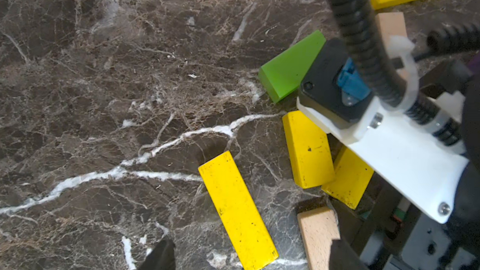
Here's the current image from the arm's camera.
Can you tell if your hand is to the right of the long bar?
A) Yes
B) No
A)
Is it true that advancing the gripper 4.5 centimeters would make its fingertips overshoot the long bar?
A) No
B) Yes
A)
